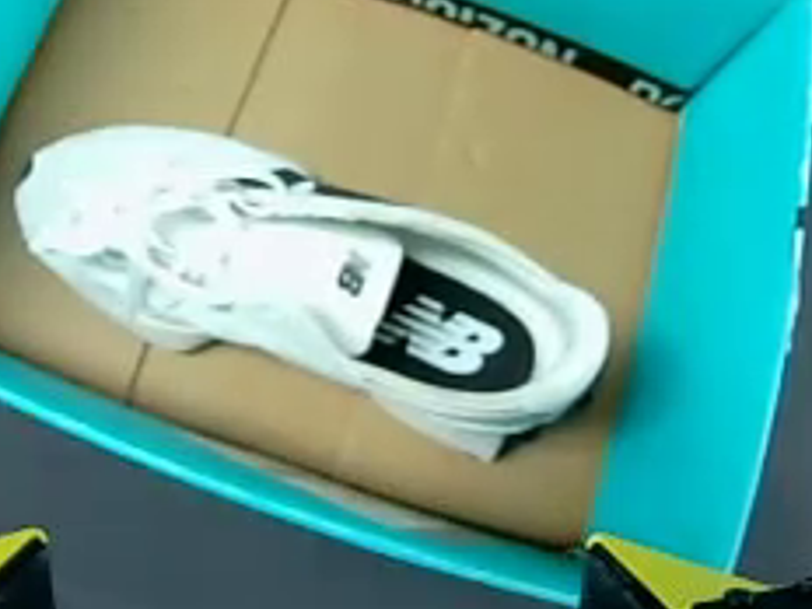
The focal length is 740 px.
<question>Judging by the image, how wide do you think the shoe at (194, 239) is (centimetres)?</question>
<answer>7.1</answer>
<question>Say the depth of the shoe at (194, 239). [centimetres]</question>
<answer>30.4</answer>
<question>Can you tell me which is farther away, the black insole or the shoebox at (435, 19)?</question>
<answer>shoebox</answer>
